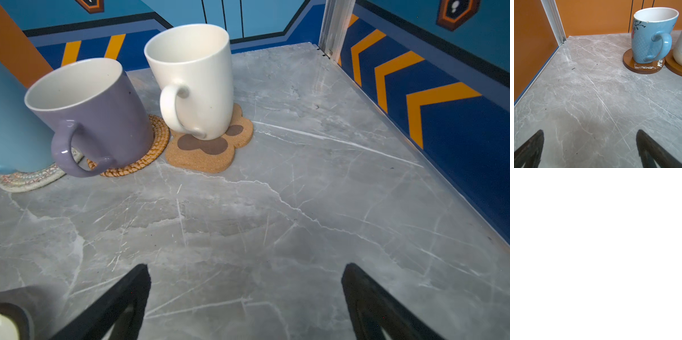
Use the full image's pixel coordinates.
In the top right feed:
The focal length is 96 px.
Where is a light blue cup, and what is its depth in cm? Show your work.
Position in the image: (649, 37)
Opposite edges: (631, 32), (671, 38)
Size in pixels = √((671 - 631)² + (38 - 32)²) = 40 px
True size ≈ 8.0 cm
Distance from the camera = focal length × true size / size in pixels = 96 × 8.0 / 40 = 19.2 cm
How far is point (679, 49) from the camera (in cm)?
22.1
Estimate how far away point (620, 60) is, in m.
0.30
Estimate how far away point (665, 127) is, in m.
0.17
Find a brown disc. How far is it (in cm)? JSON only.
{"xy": [643, 66], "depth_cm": 25.3}
